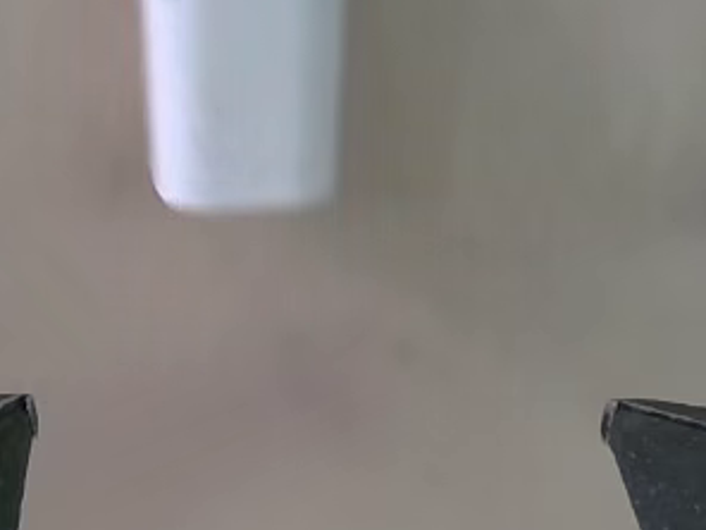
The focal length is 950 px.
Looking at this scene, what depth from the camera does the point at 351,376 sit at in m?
0.177

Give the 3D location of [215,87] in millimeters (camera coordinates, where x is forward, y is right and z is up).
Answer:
(117, -17, 22)

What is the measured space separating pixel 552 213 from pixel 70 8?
0.297 ft

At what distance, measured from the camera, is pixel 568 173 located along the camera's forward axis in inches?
6.80

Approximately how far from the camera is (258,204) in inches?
4.88

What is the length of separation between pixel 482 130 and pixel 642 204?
37mm

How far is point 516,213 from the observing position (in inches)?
6.81

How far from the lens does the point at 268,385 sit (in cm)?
17.3

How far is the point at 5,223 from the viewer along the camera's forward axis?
0.146 meters

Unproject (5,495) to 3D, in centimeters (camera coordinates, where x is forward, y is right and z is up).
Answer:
(9.1, -3.5, -2.3)

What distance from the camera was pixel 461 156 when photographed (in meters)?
0.164

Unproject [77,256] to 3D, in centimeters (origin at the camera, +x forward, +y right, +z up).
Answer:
(15.1, -4.5, 0.1)

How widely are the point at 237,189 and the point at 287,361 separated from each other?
5.6 cm

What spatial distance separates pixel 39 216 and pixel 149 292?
23mm

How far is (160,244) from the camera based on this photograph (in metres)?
0.154

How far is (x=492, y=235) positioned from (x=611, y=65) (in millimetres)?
34

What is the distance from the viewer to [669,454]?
9.6 centimetres
